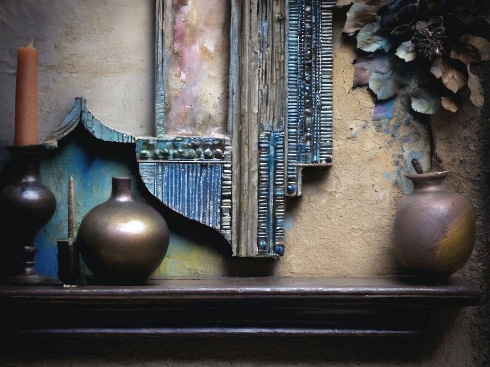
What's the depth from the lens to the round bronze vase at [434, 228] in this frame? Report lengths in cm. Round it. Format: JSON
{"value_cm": 116}
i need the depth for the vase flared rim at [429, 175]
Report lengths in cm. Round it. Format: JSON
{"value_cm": 119}
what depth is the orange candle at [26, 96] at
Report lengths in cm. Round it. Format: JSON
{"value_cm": 118}
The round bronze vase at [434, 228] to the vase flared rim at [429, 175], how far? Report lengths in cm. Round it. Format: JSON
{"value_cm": 9}
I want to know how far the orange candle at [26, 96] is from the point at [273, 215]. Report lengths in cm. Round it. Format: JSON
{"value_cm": 46}
